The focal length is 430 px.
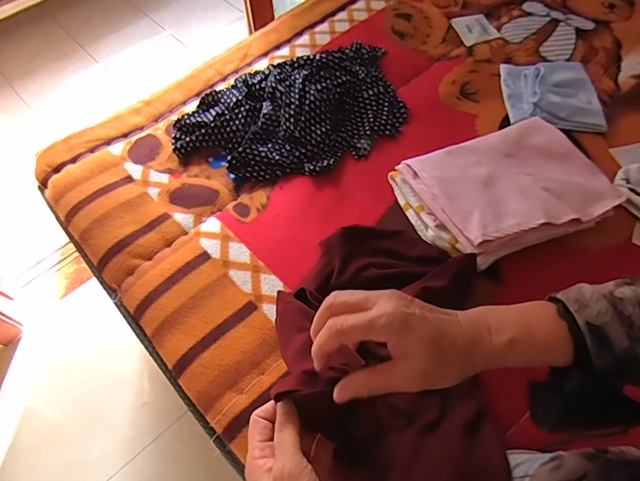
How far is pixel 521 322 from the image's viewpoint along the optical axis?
0.309m

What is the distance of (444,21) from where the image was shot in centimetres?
82.7

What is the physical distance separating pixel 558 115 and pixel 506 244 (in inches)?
11.45

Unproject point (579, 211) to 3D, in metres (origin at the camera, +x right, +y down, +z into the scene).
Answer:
(0.342, -0.039, 0.563)

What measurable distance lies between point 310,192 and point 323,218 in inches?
2.00

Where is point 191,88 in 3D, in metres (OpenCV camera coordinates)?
(-0.229, -0.271, 0.762)

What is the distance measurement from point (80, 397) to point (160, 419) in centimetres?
19.7

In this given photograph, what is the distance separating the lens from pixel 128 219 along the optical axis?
2.034 feet

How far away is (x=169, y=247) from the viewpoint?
0.601 meters

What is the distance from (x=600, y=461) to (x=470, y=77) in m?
0.628

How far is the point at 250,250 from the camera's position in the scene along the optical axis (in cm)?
59.0

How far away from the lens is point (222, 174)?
2.183 ft

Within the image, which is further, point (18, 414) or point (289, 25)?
point (18, 414)

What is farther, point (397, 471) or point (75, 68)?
point (75, 68)

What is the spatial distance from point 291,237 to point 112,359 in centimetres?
62.9

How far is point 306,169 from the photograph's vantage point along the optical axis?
2.151ft

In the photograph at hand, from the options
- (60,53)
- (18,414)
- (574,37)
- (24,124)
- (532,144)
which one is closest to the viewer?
(532,144)

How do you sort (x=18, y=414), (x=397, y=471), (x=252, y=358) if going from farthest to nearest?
(x=18, y=414) → (x=252, y=358) → (x=397, y=471)

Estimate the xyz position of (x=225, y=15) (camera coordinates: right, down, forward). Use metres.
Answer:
(-0.373, -0.884, 1.682)

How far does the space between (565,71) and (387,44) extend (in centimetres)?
30.9

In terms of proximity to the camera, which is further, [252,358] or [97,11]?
[97,11]

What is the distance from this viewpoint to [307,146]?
656 mm

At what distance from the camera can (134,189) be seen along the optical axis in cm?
64.3
